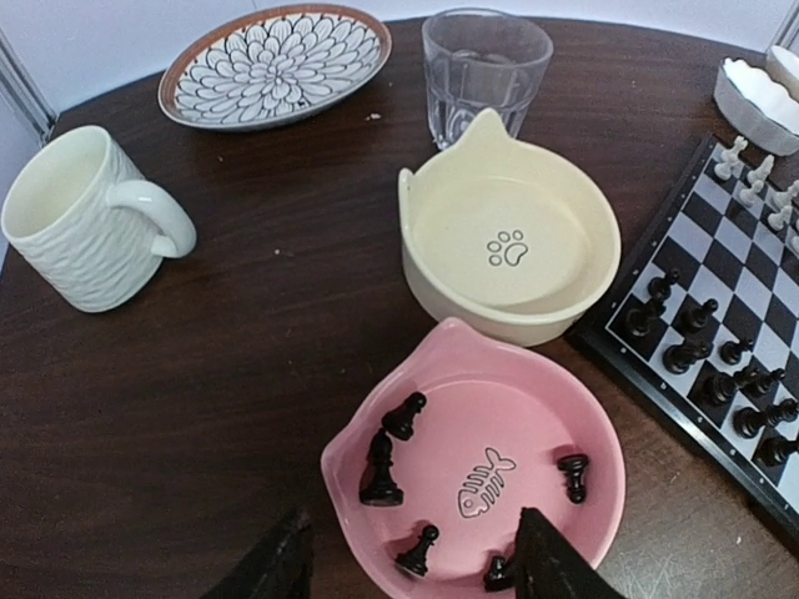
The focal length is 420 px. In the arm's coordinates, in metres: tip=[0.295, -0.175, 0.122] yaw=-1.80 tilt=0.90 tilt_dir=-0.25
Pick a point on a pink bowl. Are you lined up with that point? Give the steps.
Pink bowl: at (501, 398)
Spot straight below the gripper: (410, 520)
Gap right in the image: about 0.047 m
Gap up in the image: about 0.060 m
Image right, in the arm's axes = (cos(yaw), sin(yaw)) = (cos(-1.80), sin(-1.80)) = (-0.227, -0.974)
Image up, in the arm's axes = (-sin(yaw), cos(yaw)) = (0.974, -0.227)
Move = gap right * image right + gap up * image up = 0.047 * (-0.227, -0.974) + 0.060 * (0.974, -0.227) = (0.048, -0.059) m
Target = tip + move = (0.295, -0.175) + (0.048, -0.059) = (0.343, -0.234) m
Length of the move = sqrt(0.048^2 + (-0.059)^2) = 0.076 m
Lined up (within 0.02 m)? 0.076 >= 0.02, so no
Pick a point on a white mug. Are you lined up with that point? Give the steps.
White mug: at (93, 225)
Spot straight below the gripper: (410, 520)
Gap right in the image: about -0.178 m
Gap up in the image: about 0.131 m
Image right, in the arm's axes = (cos(yaw), sin(yaw)) = (cos(-1.80), sin(-1.80)) = (-0.227, -0.974)
Image up, in the arm's axes = (-sin(yaw), cos(yaw)) = (0.974, -0.227)
Move = gap right * image right + gap up * image up = -0.178 * (-0.227, -0.974) + 0.131 * (0.974, -0.227) = (0.168, 0.144) m
Target = tip + move = (0.295, -0.175) + (0.168, 0.144) = (0.463, -0.031) m
Length of the move = sqrt(0.168^2 + 0.144^2) = 0.221 m
Lined up (within 0.02 m)? 0.221 >= 0.02, so no
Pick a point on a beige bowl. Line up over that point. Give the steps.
Beige bowl: at (512, 240)
Spot straight below the gripper: (410, 520)
Gap right in the image: about 0.062 m
Gap up in the image: about 0.157 m
Image right, in the arm's axes = (cos(yaw), sin(yaw)) = (cos(-1.80), sin(-1.80)) = (-0.227, -0.974)
Image up, in the arm's axes = (-sin(yaw), cos(yaw)) = (0.974, -0.227)
Move = gap right * image right + gap up * image up = 0.062 * (-0.227, -0.974) + 0.157 * (0.974, -0.227) = (0.139, -0.096) m
Target = tip + move = (0.295, -0.175) + (0.139, -0.096) = (0.434, -0.271) m
Length of the move = sqrt(0.139^2 + (-0.096)^2) = 0.169 m
Lined up before moving (within 0.02 m)? 0.169 >= 0.02, so no
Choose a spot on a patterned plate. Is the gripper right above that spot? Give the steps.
Patterned plate: at (272, 68)
Spot straight below the gripper: (410, 520)
Gap right in the image: about -0.130 m
Gap up in the image: about 0.358 m
Image right, in the arm's axes = (cos(yaw), sin(yaw)) = (cos(-1.80), sin(-1.80)) = (-0.227, -0.974)
Image up, in the arm's axes = (-sin(yaw), cos(yaw)) = (0.974, -0.227)
Move = gap right * image right + gap up * image up = -0.130 * (-0.227, -0.974) + 0.358 * (0.974, -0.227) = (0.378, 0.045) m
Target = tip + move = (0.295, -0.175) + (0.378, 0.045) = (0.673, -0.130) m
Length of the move = sqrt(0.378^2 + 0.045^2) = 0.381 m
Lined up (within 0.02 m)? 0.381 >= 0.02, so no
